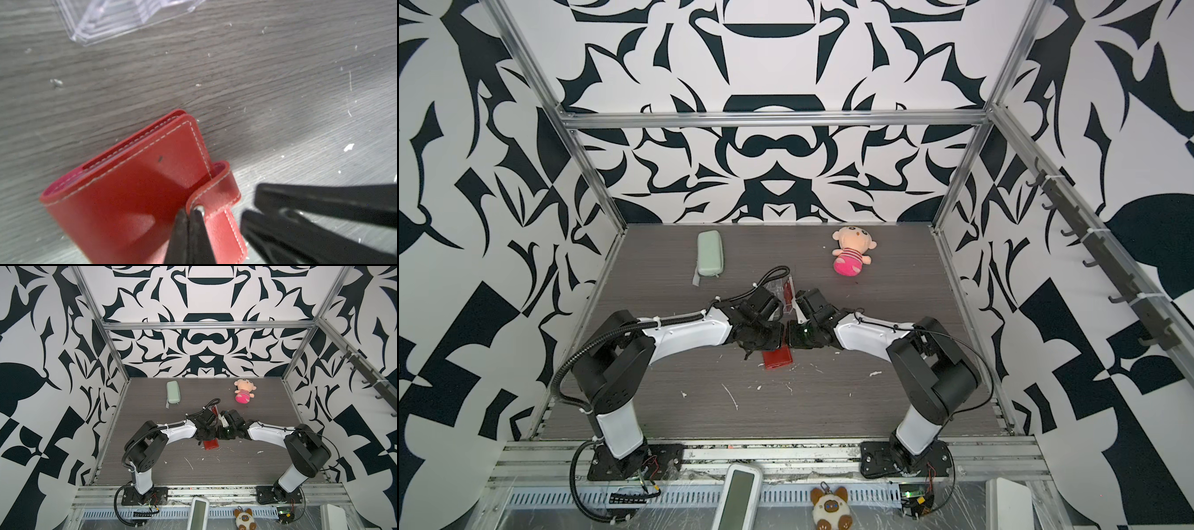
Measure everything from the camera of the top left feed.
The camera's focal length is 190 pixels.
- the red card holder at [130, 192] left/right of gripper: Left.
